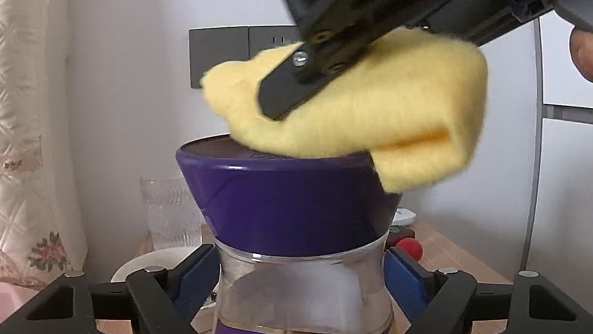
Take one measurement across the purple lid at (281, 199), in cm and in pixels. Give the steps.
True size ≈ 7.2 cm
Endpoints: (190, 187), (394, 215)
Size in the image = √((394 - 190)² + (215 - 187)²) = 206 px
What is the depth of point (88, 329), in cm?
6.3
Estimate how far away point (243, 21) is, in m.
0.500
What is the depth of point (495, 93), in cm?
59.5
